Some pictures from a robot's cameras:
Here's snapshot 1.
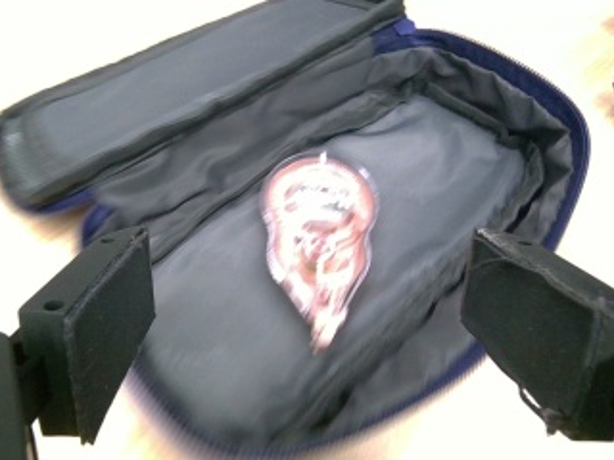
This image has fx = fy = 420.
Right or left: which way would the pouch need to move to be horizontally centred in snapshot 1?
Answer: right
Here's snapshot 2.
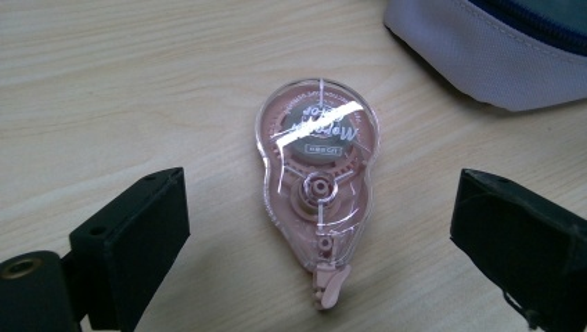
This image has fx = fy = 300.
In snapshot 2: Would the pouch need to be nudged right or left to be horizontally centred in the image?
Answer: left
